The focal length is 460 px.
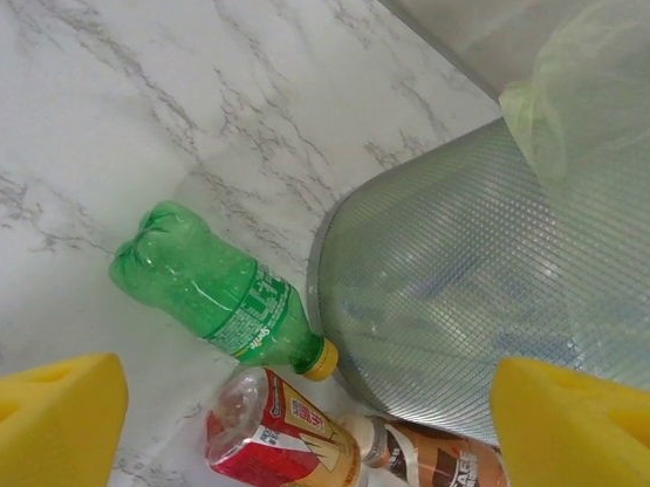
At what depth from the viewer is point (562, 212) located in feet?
0.637

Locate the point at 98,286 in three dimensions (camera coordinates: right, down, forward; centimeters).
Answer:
(-14.0, 2.7, 27.8)

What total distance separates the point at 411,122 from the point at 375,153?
0.070m

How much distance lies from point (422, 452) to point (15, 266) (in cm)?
30.9

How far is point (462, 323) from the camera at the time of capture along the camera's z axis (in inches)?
9.59

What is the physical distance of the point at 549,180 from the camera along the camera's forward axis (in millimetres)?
201

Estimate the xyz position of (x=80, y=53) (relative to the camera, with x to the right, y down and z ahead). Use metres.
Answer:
(-0.162, -0.126, 0.292)

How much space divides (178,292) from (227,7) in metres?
0.245

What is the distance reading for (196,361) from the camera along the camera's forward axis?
0.307 meters

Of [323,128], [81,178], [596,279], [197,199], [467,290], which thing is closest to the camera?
[596,279]

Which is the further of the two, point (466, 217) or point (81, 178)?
point (81, 178)

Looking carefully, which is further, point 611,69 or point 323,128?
point 323,128

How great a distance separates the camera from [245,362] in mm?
286

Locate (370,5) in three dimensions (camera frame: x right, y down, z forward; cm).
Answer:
(4.7, -24.6, 47.0)

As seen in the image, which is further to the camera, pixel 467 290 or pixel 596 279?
pixel 467 290

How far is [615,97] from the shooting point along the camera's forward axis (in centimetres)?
17.8

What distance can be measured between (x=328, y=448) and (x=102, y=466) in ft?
0.737

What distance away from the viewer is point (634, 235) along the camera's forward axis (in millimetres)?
166

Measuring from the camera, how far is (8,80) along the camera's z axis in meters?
0.265

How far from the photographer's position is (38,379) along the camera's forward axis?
7.7 centimetres

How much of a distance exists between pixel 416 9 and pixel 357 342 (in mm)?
403

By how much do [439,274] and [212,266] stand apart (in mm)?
130

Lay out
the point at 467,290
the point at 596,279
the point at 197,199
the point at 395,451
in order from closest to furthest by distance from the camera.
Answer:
the point at 596,279
the point at 467,290
the point at 197,199
the point at 395,451
